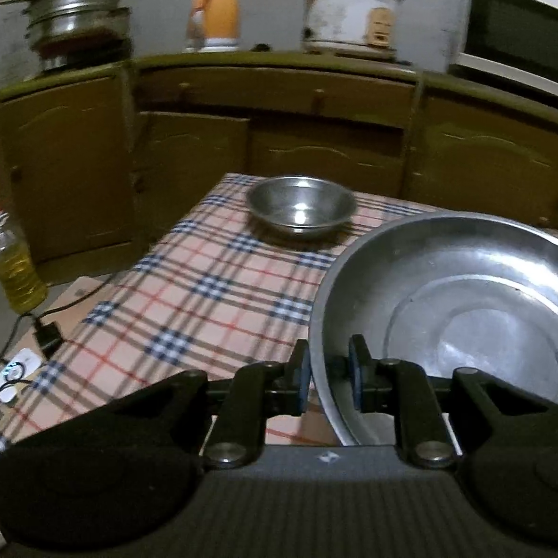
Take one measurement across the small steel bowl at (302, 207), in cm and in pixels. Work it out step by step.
True span ≈ 15.6 cm
Edge pixels: (245, 197), (351, 216)
Span in the image = √((351 − 245)² + (216 − 197)²) = 108 px
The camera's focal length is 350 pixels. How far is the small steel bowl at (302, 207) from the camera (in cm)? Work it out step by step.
Distance from the camera = focal length × true span ÷ span in the image = 350 × 15.6 ÷ 108 = 50.6 cm
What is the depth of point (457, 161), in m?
0.712
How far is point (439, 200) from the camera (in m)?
0.767
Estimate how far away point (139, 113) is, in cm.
80.9
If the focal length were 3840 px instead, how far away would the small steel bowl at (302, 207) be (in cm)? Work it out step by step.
Distance from the camera = focal length × true span ÷ span in the image = 3840 × 15.6 ÷ 108 = 554.7 cm
